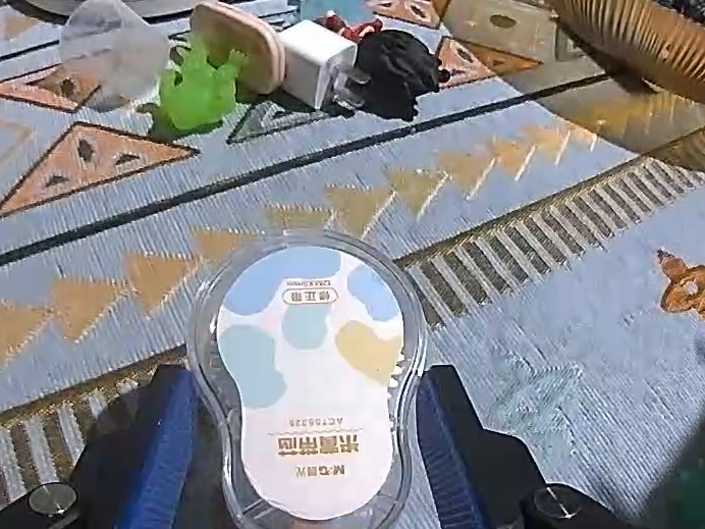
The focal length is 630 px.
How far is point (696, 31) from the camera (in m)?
0.24
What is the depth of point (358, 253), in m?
0.13
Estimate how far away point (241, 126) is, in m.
0.26
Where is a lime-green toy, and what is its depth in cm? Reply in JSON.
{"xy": [197, 93], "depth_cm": 25.1}
